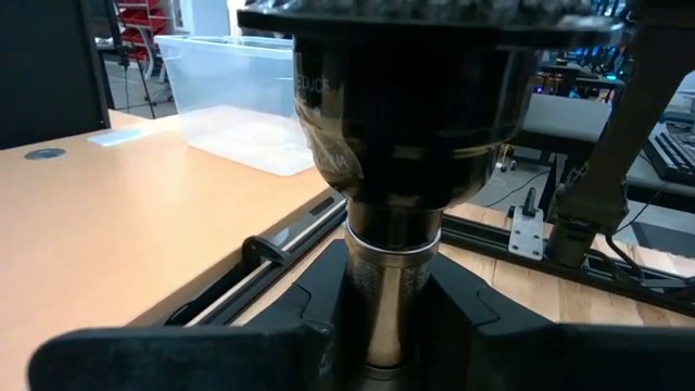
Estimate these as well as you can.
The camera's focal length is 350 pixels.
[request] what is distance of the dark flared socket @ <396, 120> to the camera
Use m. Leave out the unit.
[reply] 0.059
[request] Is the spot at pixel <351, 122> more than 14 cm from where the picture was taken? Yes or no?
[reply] no
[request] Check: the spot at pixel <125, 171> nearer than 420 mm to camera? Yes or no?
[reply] no
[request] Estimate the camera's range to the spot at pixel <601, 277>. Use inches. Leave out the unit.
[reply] 17.5
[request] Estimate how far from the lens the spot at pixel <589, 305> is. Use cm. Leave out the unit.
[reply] 43.0
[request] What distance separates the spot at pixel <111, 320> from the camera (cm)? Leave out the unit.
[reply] 30.6
